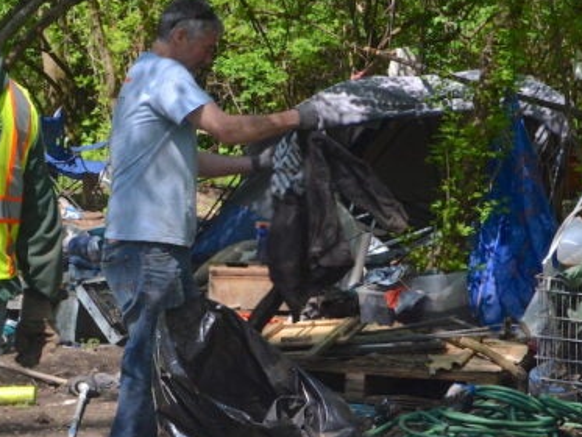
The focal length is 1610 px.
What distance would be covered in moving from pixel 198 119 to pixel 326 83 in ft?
31.0

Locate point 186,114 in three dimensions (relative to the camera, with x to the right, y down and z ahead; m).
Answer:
(-0.42, -0.41, 6.43)

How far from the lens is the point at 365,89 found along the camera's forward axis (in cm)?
1029

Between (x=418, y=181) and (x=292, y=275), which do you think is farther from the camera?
(x=418, y=181)

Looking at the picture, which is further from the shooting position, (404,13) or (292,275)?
(404,13)

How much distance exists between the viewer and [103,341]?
1126 centimetres

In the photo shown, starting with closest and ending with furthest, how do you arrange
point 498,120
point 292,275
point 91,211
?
point 292,275, point 498,120, point 91,211

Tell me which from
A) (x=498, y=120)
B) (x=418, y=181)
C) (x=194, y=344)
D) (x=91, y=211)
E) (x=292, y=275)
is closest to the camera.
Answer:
(x=194, y=344)

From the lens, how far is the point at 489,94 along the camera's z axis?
380 inches

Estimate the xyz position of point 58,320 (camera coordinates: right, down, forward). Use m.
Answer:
(-1.63, 0.71, 11.21)

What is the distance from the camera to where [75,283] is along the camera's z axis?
447 inches

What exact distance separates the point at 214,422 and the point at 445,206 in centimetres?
415

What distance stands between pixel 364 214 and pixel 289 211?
5.41 ft

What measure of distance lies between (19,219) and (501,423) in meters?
3.55

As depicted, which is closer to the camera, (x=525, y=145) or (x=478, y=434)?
(x=478, y=434)

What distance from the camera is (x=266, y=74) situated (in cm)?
1649

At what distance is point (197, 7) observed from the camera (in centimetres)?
656

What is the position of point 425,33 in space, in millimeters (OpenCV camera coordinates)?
(950, -1311, 11701)

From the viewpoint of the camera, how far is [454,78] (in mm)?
9871

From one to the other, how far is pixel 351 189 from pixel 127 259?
1.56m

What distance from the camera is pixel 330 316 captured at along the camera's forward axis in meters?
10.5

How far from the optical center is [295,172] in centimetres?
774

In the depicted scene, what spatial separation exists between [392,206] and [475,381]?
1.63 metres
